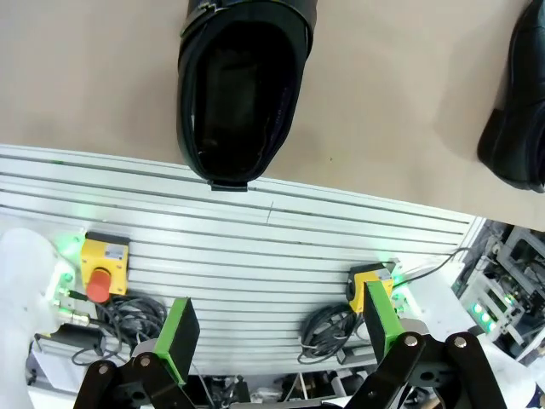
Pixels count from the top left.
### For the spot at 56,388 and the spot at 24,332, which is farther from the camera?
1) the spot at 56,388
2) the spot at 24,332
1)

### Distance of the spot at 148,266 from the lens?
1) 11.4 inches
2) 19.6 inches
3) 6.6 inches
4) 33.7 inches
2)

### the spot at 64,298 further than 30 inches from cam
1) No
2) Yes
1)

